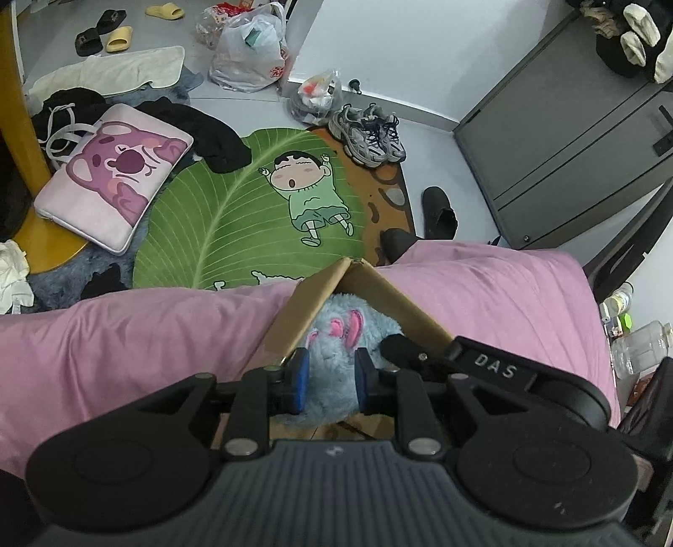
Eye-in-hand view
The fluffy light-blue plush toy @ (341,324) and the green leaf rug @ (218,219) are 24.9 inches apart.
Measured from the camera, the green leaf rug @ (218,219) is 28.6 inches away.
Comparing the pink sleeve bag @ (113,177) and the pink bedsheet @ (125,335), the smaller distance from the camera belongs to the pink bedsheet.
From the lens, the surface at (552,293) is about 16.5 inches away.
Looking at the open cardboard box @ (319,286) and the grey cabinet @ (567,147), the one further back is the grey cabinet.
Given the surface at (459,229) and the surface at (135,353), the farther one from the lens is the surface at (459,229).
